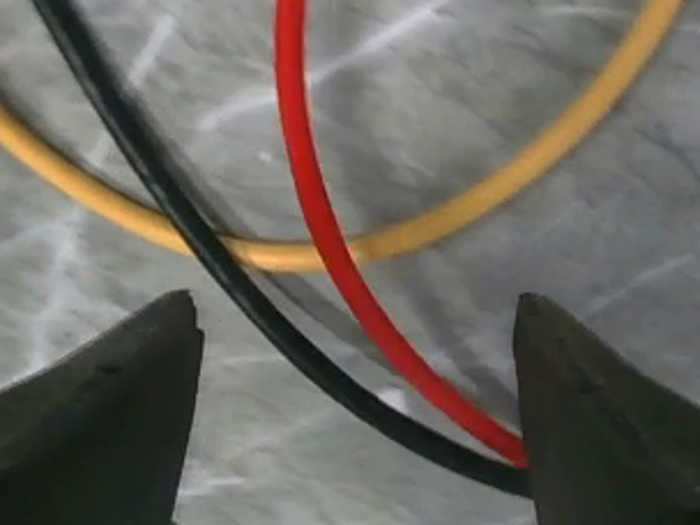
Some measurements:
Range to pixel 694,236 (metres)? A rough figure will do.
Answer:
The depth of pixel 694,236 is 0.19 m.
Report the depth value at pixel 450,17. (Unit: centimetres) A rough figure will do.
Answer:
The estimated depth of pixel 450,17 from the camera is 18 cm.
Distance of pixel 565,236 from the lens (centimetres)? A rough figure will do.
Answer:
The depth of pixel 565,236 is 20 cm.
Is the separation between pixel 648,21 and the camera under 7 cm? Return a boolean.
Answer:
false
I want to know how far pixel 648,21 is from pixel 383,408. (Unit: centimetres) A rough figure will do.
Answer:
Measured point to point, pixel 648,21 and pixel 383,408 are 11 cm apart.
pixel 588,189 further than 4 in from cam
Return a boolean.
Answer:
true
